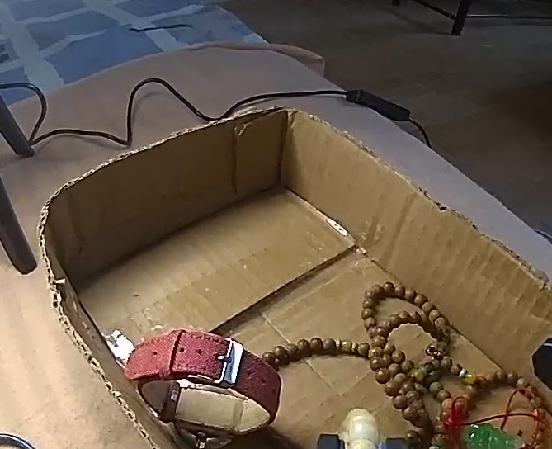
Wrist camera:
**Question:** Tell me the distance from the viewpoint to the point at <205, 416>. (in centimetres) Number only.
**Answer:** 21.2

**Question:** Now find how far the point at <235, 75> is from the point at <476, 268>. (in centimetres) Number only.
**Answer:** 33.6

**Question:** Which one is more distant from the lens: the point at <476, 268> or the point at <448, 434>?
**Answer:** point at <476, 268>

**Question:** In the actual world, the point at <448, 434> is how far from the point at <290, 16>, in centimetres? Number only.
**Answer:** 160.3

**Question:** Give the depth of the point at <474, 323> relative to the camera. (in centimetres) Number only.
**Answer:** 25.1

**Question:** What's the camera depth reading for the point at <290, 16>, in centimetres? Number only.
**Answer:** 159.8

